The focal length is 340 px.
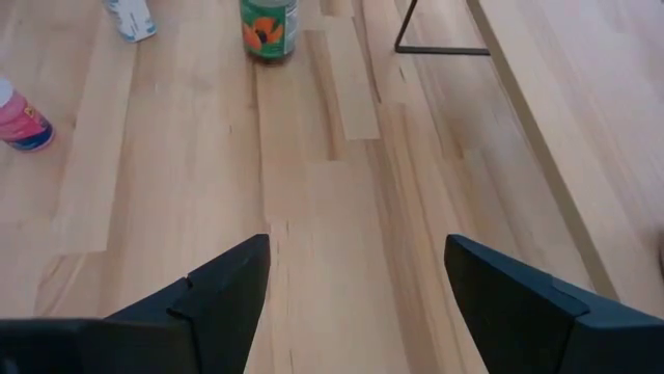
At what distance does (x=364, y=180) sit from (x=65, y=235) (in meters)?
0.28

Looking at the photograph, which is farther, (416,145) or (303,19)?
(303,19)

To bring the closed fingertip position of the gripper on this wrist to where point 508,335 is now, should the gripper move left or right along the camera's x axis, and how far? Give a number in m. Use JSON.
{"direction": "right", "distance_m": 0.030}

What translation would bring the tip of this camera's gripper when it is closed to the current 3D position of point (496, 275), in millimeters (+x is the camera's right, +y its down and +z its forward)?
(29, 2, -30)

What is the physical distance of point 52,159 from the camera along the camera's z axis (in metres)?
0.32

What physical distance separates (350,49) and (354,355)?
360 mm

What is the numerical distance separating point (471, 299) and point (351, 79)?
14.49 inches

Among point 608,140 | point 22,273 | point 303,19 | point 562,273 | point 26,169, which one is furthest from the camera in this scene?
point 303,19

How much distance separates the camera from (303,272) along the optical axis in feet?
1.01

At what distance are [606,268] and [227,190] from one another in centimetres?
29.6

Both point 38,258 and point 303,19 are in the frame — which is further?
point 303,19

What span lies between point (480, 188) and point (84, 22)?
50.2cm

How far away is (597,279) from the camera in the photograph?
0.19m

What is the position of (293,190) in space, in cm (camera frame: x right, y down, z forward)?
(-3.6, 0.2, 34.2)

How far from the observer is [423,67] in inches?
17.58

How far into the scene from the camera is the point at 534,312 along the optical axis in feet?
0.22

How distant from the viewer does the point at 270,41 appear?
37.5 centimetres

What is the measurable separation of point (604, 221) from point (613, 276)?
1.30 inches

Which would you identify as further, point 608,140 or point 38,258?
point 38,258

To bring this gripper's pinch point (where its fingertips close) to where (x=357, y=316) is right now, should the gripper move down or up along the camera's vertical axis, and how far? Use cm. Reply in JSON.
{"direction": "down", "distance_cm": 9.4}

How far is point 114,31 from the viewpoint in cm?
39.9

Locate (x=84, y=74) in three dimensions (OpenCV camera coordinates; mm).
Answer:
(-269, -126, 367)

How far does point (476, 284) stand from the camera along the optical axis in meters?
0.09

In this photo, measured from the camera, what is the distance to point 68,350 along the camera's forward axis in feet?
0.12

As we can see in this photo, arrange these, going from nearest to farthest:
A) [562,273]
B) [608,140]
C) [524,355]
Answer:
[524,355]
[608,140]
[562,273]

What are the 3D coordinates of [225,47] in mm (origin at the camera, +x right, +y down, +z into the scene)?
(-127, -174, 413)

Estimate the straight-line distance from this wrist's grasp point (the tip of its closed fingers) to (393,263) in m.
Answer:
0.23
